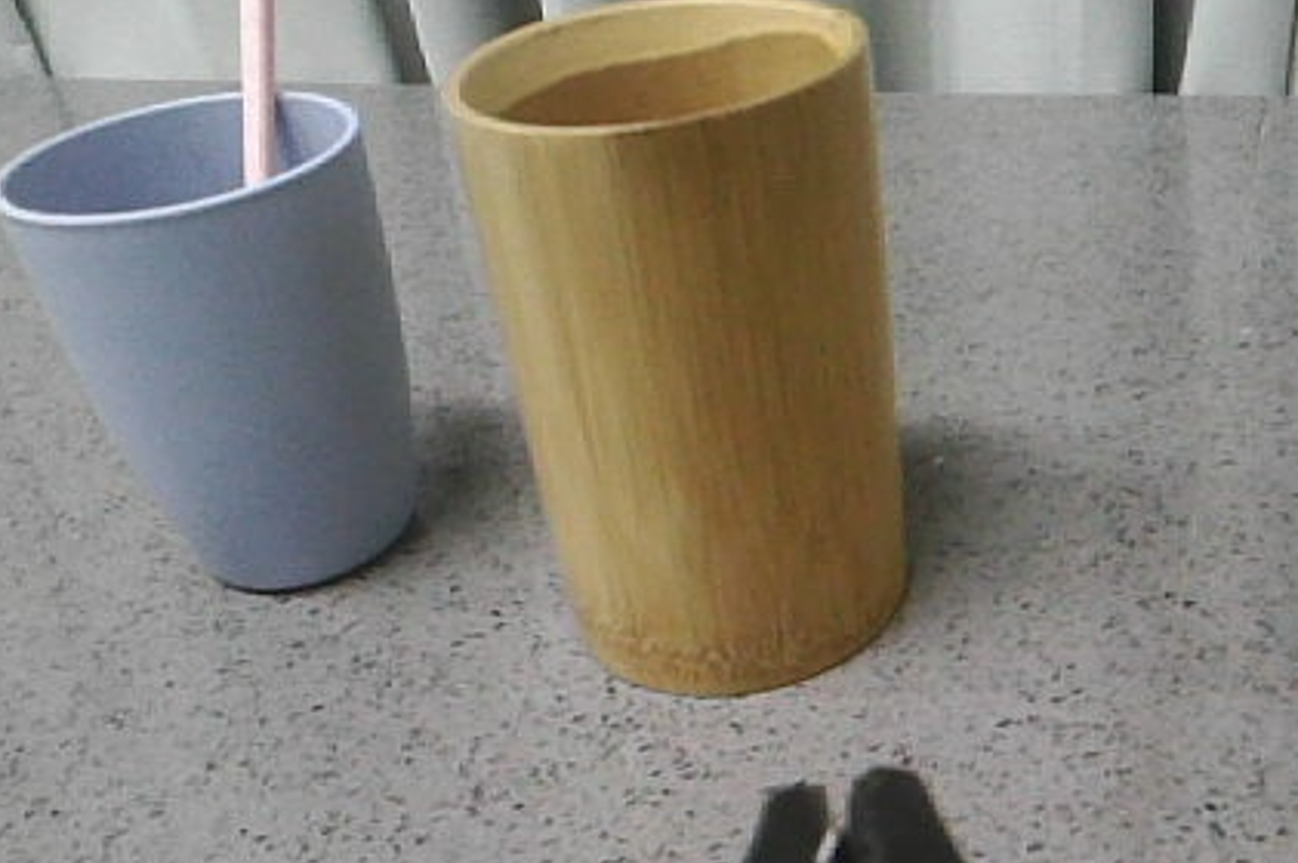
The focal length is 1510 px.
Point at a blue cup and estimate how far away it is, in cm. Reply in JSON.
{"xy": [223, 312], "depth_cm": 32.0}
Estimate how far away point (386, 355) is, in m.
0.363
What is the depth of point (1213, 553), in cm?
35.8
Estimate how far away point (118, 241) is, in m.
0.306
